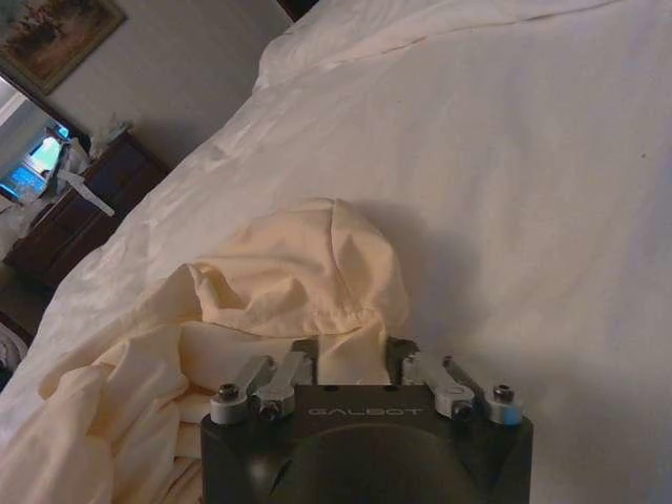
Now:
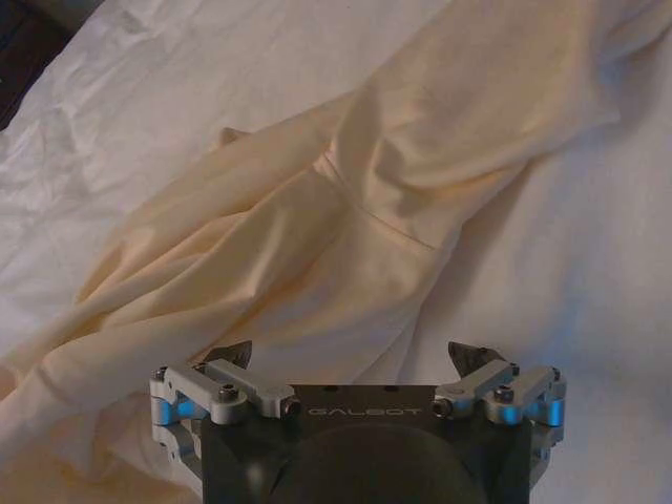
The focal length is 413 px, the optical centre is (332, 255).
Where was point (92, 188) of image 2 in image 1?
[148, 284]
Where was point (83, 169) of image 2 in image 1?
[147, 269]
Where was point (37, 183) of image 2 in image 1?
[108, 284]
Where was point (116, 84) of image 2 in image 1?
[192, 198]
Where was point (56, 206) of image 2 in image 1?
[114, 302]
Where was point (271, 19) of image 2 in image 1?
[327, 126]
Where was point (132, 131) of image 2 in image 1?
[194, 233]
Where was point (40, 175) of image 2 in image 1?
[113, 277]
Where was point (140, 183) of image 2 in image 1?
hidden
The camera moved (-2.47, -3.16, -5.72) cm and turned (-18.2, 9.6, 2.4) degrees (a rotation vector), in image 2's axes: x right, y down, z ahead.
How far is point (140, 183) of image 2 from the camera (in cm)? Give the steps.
In image 1: hidden, so can't triangulate
Estimated depth ≈ 58.0 cm
